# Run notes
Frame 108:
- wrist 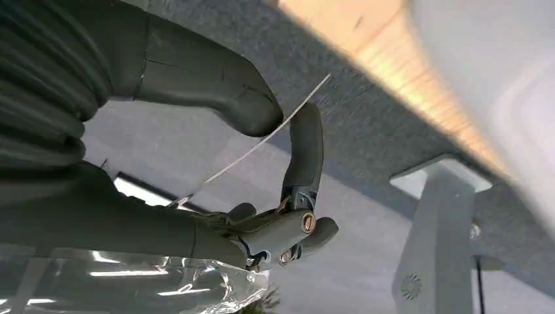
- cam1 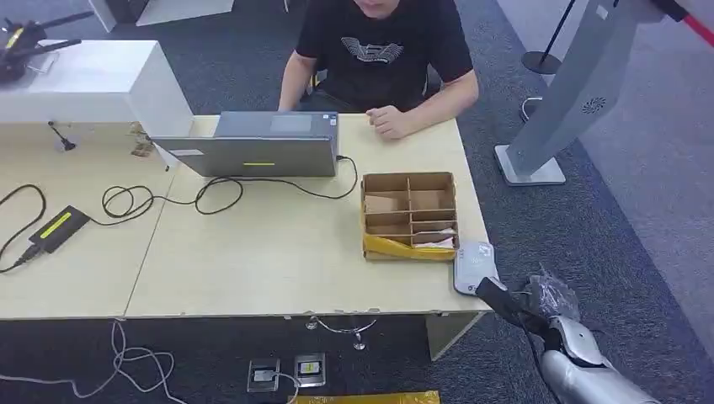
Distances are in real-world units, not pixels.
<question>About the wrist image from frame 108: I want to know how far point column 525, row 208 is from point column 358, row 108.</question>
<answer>38.7 inches</answer>
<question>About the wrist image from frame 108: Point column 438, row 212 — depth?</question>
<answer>41.8 inches</answer>
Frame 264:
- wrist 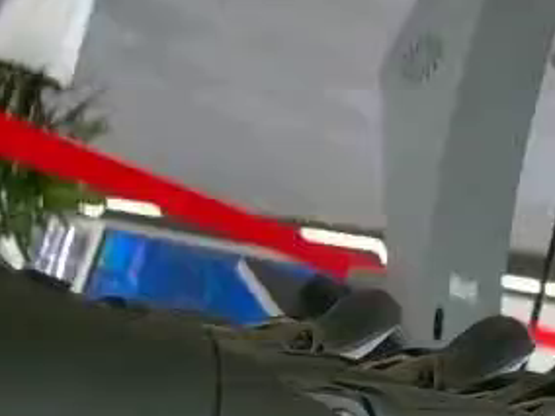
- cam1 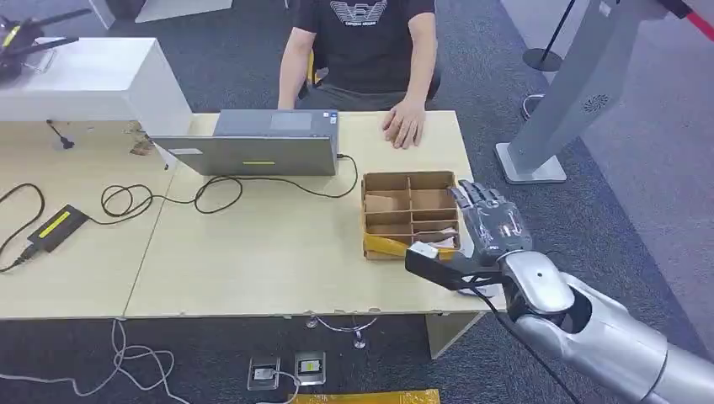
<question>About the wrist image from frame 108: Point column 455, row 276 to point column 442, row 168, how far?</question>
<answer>16.3 inches</answer>
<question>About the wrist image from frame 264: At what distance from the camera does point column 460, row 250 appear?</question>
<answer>48.6 inches</answer>
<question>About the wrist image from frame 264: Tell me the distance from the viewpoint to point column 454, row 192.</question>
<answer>48.5 inches</answer>
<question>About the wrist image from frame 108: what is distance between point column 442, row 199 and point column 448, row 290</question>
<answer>13.0 inches</answer>
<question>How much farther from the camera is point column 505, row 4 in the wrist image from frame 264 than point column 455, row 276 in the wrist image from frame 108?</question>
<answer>11.8 inches</answer>
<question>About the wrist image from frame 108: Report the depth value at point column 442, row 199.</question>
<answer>43.2 inches</answer>
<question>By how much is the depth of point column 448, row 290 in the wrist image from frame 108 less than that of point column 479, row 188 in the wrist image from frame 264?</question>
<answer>12.4 inches</answer>
